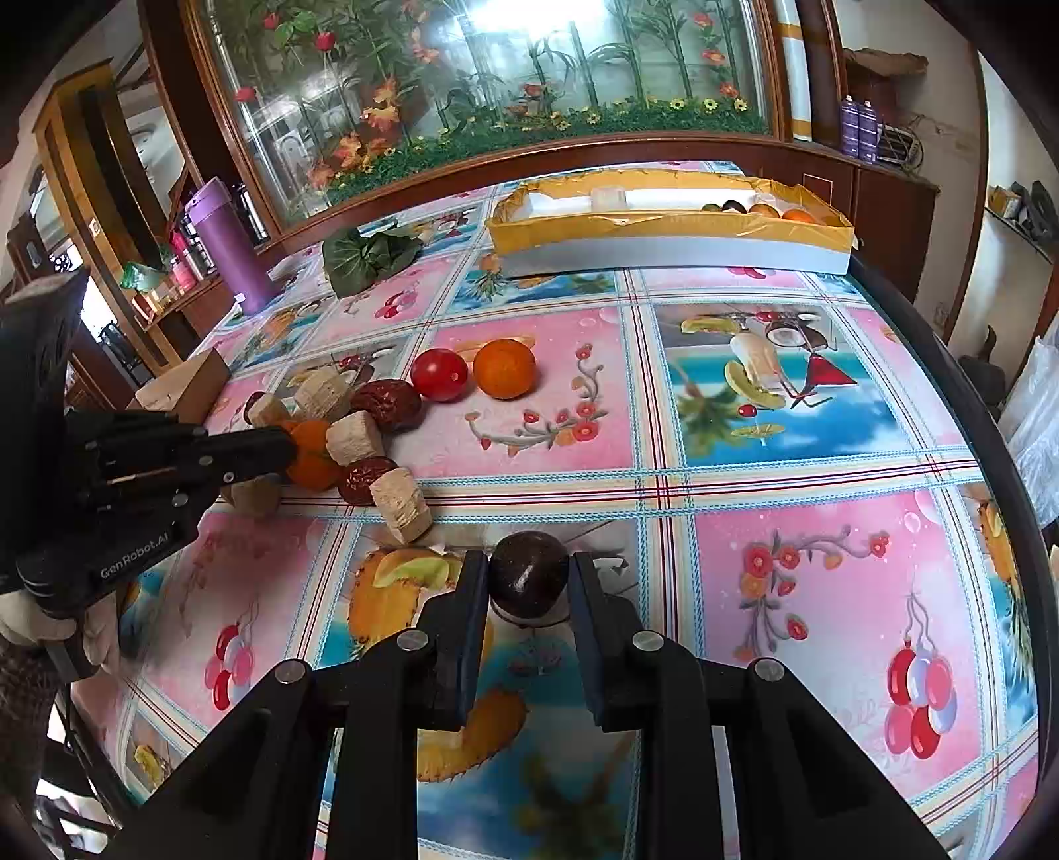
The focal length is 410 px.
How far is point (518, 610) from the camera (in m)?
0.112
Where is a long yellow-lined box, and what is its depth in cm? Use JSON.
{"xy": [549, 225], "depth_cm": 25.0}
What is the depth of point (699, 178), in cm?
33.6
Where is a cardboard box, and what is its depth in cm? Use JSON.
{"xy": [189, 389], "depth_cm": 28.1}
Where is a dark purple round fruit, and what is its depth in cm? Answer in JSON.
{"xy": [531, 562], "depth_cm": 11.2}
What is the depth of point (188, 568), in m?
0.186
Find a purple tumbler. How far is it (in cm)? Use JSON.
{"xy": [255, 294], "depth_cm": 46.4}
